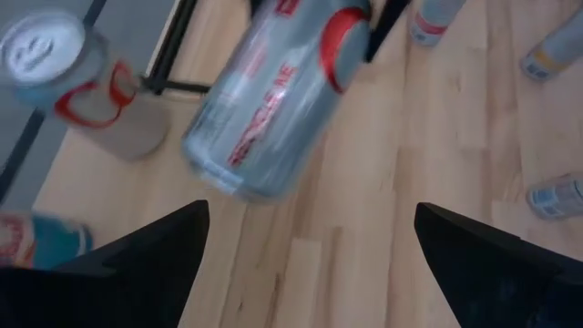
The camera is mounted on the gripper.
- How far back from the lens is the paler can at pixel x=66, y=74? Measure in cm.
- Around 17.2 centimeters.
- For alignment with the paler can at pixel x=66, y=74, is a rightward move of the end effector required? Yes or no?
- No.
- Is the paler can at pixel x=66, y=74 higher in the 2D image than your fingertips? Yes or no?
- Yes.
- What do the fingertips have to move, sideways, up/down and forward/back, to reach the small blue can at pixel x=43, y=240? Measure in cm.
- 18.4 centimeters to the left, 6.2 centimeters down and 7.6 centimeters forward from the fingertips.
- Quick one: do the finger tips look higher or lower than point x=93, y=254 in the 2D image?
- In the 2D image, the finger tips appear higher than point x=93, y=254.
